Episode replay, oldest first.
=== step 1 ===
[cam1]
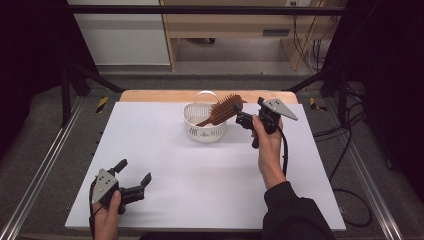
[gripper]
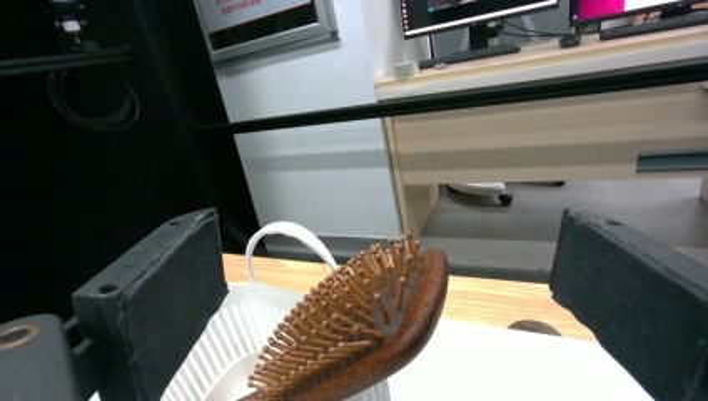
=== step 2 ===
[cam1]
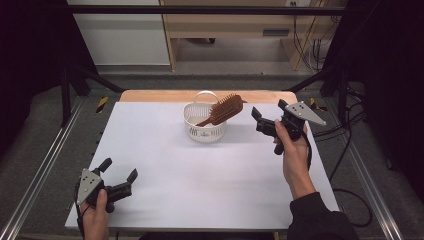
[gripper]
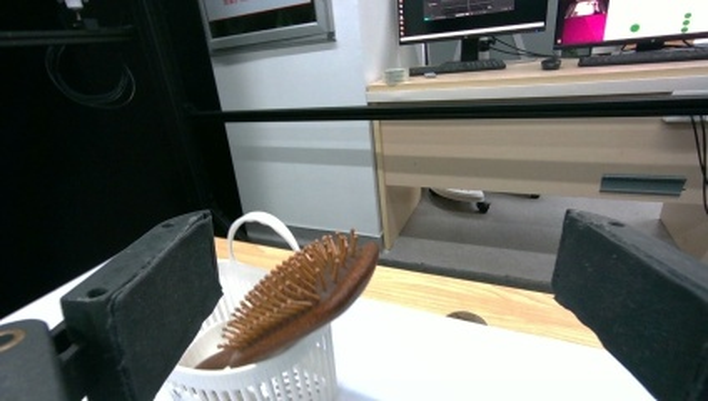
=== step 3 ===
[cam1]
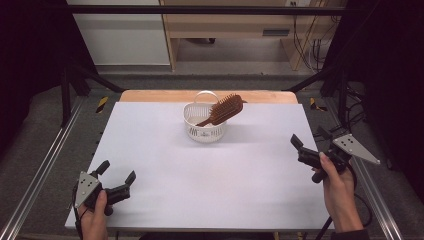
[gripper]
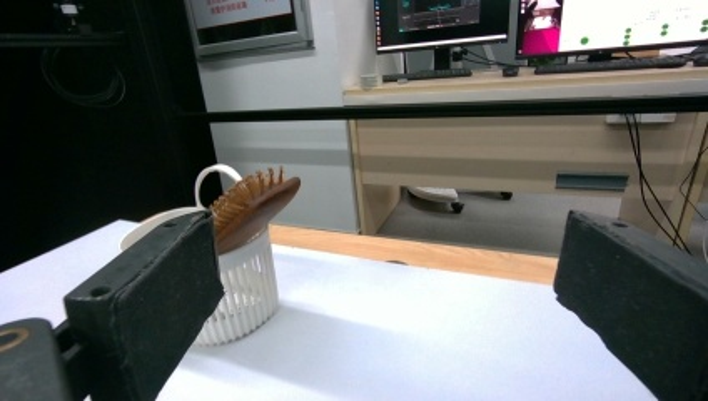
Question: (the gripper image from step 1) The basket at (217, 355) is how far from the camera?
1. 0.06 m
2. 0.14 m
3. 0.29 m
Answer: 3.

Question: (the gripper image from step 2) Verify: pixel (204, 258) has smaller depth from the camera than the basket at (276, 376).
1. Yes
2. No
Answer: 1.

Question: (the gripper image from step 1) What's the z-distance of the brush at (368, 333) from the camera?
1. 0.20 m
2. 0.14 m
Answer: 2.

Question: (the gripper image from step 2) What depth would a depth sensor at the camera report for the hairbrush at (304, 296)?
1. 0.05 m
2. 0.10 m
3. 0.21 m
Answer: 3.

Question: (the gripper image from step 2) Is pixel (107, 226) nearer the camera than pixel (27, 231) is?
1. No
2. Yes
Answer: 1.

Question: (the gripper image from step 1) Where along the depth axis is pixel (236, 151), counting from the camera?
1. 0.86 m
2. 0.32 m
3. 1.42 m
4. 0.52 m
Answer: 3.

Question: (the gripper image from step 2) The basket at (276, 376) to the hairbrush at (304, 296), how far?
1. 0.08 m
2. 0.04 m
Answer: 1.

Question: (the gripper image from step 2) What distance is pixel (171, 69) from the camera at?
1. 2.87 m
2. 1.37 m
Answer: 2.

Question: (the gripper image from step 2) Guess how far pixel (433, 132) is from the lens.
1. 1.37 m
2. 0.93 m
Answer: 1.

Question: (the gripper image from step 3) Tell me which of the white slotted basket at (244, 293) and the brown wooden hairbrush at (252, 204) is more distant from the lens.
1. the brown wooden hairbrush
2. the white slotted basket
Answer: 2.

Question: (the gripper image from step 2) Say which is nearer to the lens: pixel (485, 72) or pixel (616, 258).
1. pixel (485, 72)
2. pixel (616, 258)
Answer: 2.

